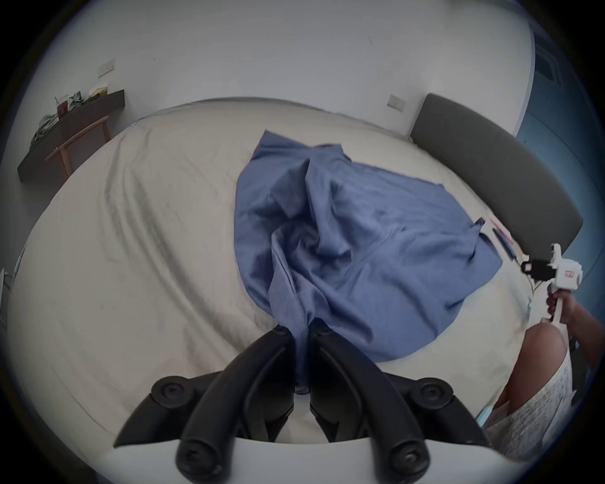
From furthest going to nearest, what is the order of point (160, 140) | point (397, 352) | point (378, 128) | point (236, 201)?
1. point (378, 128)
2. point (160, 140)
3. point (236, 201)
4. point (397, 352)

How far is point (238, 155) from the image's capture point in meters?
0.320

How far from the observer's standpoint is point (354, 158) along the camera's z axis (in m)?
0.429

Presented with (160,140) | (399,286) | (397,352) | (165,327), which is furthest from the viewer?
(160,140)

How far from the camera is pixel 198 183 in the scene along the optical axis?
0.782 ft

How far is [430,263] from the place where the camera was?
214 mm

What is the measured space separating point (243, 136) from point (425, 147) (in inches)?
55.90

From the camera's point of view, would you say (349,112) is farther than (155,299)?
Yes

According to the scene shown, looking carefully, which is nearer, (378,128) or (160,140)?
(160,140)

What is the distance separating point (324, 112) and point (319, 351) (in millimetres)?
1219

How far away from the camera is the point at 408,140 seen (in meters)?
1.112

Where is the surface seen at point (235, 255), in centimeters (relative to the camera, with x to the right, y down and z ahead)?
(-6.8, 1.3, 17.4)

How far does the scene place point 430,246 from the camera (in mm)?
223

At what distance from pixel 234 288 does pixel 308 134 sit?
520 millimetres

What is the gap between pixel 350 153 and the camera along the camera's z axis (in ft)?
1.476

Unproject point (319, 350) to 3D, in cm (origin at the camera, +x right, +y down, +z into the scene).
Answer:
(0.8, 5.2, 7.5)

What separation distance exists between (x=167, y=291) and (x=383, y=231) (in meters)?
0.241

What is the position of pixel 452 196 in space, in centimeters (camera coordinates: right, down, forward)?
(52.1, -16.0, 46.9)

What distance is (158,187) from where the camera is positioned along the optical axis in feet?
0.712

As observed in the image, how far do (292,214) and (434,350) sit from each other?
0.712 ft

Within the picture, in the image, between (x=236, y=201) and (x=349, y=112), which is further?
(x=349, y=112)

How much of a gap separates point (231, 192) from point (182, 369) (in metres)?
0.222

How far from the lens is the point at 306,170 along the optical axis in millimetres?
158
